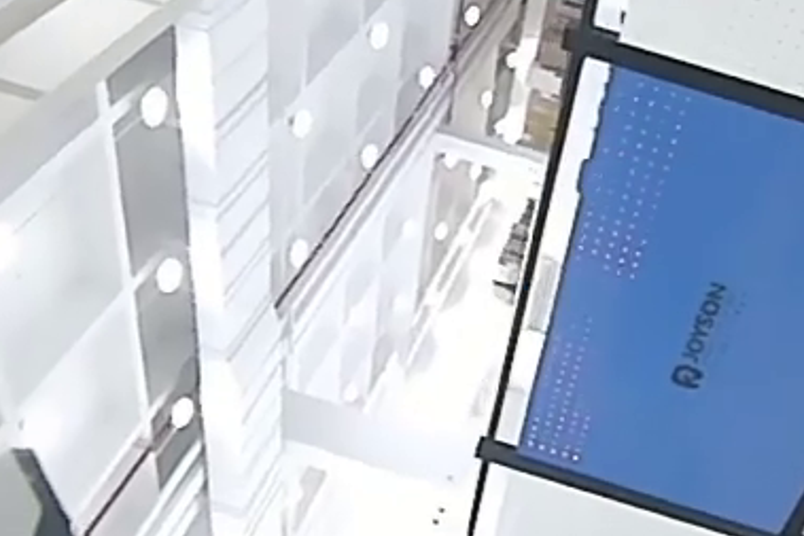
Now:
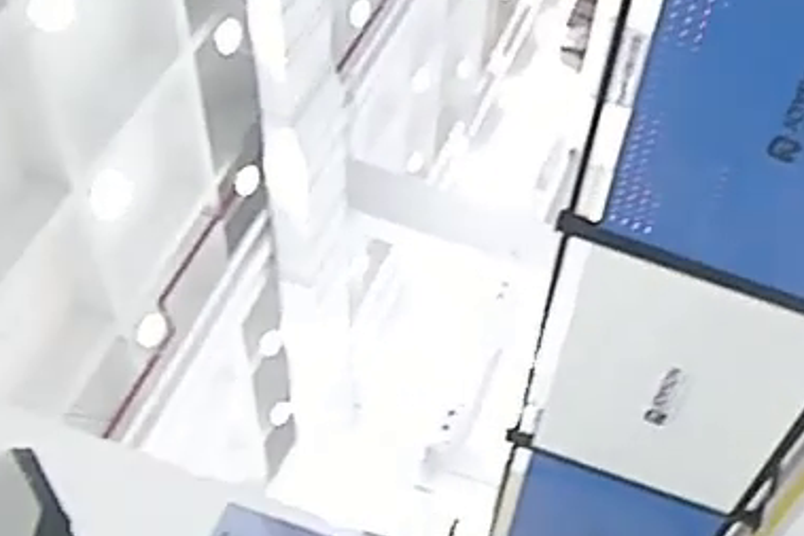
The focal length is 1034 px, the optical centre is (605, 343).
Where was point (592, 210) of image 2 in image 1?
[510, 435]
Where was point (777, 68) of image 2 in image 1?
[676, 303]
